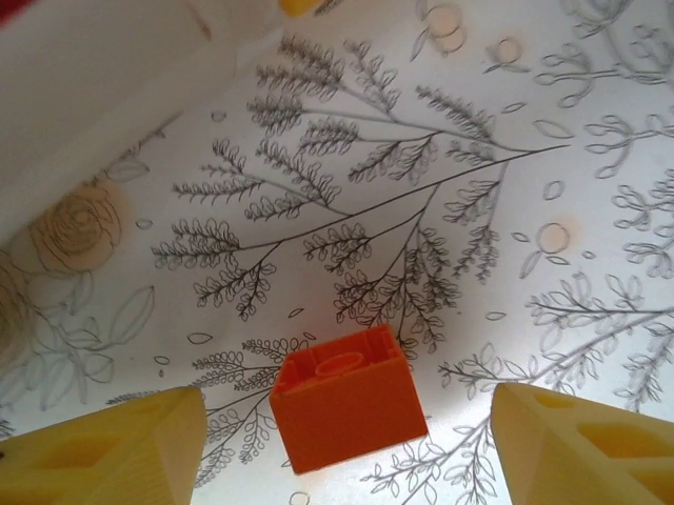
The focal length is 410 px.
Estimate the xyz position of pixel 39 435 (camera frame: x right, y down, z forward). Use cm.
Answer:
(-5.2, 3.1, 7.0)

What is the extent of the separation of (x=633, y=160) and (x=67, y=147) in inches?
5.70

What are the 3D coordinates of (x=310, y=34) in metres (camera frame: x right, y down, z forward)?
(-0.009, -0.062, 0.115)

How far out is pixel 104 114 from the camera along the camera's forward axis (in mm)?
83

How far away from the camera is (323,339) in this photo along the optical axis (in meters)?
0.120

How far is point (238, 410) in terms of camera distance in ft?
0.399

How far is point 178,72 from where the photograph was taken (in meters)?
0.084

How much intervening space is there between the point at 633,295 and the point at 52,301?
0.171 meters

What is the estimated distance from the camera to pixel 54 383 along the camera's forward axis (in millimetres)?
121

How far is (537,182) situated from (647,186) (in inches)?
1.26

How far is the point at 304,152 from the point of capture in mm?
117

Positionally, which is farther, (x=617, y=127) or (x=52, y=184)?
(x=617, y=127)

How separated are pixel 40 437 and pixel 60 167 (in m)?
0.053

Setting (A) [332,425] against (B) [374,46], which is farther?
(B) [374,46]

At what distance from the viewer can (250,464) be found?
4.83 inches

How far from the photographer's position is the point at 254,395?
0.121 m

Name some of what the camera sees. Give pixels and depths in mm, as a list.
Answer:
- orange brick [348,416]: 90 mm
- tabletop [474,158]: 117 mm

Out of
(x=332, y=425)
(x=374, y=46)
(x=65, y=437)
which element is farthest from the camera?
(x=374, y=46)
